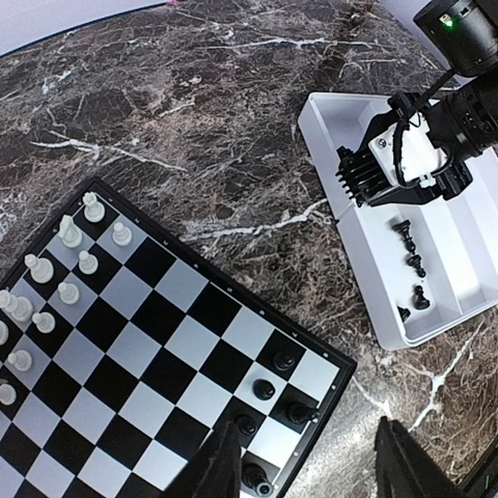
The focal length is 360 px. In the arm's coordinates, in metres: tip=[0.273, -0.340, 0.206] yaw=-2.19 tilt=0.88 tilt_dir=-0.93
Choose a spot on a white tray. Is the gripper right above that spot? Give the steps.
White tray: pixel (476, 243)
Where the gripper would land: (225, 409)
Error right in the image ≈ 0.278 m
Error up in the image ≈ 0.170 m
Image right, in the arm's axes = (cos(yaw), sin(yaw)) = (cos(-2.19), sin(-2.19)) = (-0.580, -0.814)
Image up, in the arm's axes = (-sin(yaw), cos(yaw)) = (0.814, -0.580)
Move = error right * image right + error up * image up = 0.278 * (-0.580, -0.814) + 0.170 * (0.814, -0.580) = (-0.023, -0.325) m
Target = tip + move = (0.273, -0.340) + (-0.023, -0.325) = (0.250, -0.665) m
Distance to move = sqrt((-0.023)^2 + (-0.325)^2) = 0.326 m
Lined up (within 0.02 m)? 0.326 >= 0.02, so no
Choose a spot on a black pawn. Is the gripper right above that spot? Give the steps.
Black pawn: pixel (264, 389)
Where the gripper would land: (225, 409)
Error right in the image ≈ 0.029 m
Error up in the image ≈ 0.016 m
Image right, in the arm's axes = (cos(yaw), sin(yaw)) = (cos(-2.19), sin(-2.19)) = (-0.580, -0.814)
Image up, in the arm's axes = (-sin(yaw), cos(yaw)) = (0.814, -0.580)
Move = error right * image right + error up * image up = 0.029 * (-0.580, -0.814) + 0.016 * (0.814, -0.580) = (-0.004, -0.033) m
Target = tip + move = (0.273, -0.340) + (-0.004, -0.033) = (0.269, -0.373) m
Distance to move = sqrt((-0.004)^2 + (-0.033)^2) = 0.033 m
Lined up (within 0.02 m)? 0.033 >= 0.02, so no
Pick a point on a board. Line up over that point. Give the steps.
Board: pixel (160, 352)
Where the gripper would land: (225, 409)
Error right in the image ≈ -0.051 m
Error up in the image ≈ 0.039 m
Image right, in the arm's axes = (cos(yaw), sin(yaw)) = (cos(-2.19), sin(-2.19)) = (-0.580, -0.814)
Image up, in the arm's axes = (-sin(yaw), cos(yaw)) = (0.814, -0.580)
Move = error right * image right + error up * image up = -0.051 * (-0.580, -0.814) + 0.039 * (0.814, -0.580) = (0.061, 0.019) m
Target = tip + move = (0.273, -0.340) + (0.061, 0.019) = (0.334, -0.321) m
Distance to move = sqrt(0.061^2 + 0.019^2) = 0.064 m
Lined up to begin with (within 0.02 m)? 0.064 >= 0.02, so no
